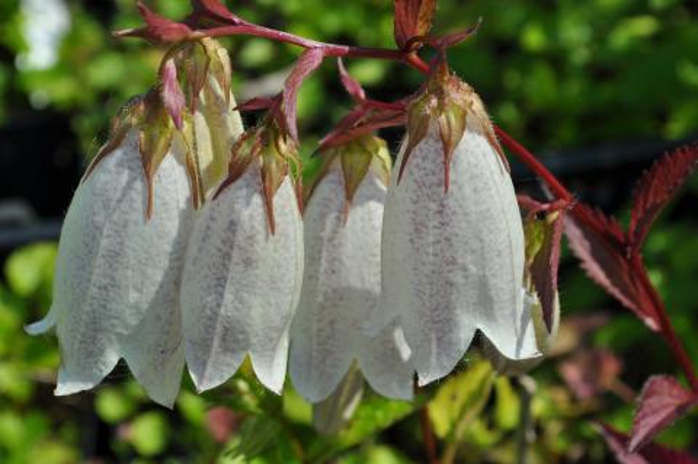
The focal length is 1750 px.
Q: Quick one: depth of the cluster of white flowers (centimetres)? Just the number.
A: 33.2
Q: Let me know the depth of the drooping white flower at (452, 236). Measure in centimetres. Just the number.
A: 32.5
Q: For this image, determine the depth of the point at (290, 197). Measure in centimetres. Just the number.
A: 33.4
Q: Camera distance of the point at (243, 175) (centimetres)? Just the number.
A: 32.9
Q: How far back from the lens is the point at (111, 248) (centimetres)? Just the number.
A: 32.8
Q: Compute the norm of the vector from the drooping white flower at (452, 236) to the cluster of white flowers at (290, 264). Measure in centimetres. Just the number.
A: 3.2
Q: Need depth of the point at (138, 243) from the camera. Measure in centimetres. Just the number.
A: 32.9
